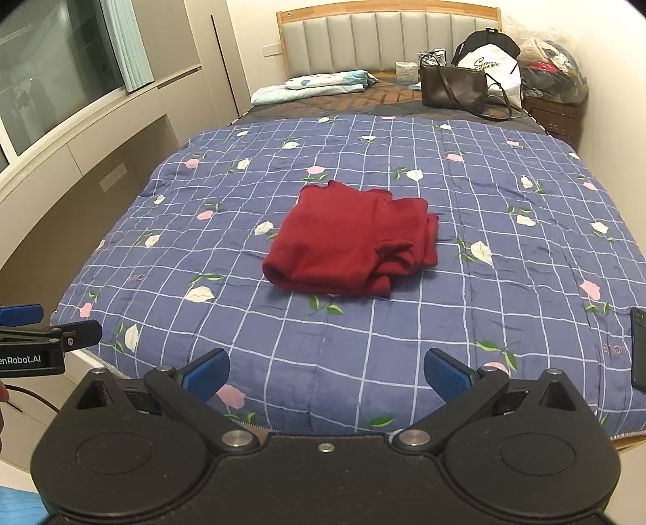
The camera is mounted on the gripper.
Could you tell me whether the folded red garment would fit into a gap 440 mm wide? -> yes
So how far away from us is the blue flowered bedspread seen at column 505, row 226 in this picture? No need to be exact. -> ~533 mm
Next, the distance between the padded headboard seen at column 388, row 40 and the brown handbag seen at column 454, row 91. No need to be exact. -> ~871 mm
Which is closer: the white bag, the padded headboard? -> the white bag
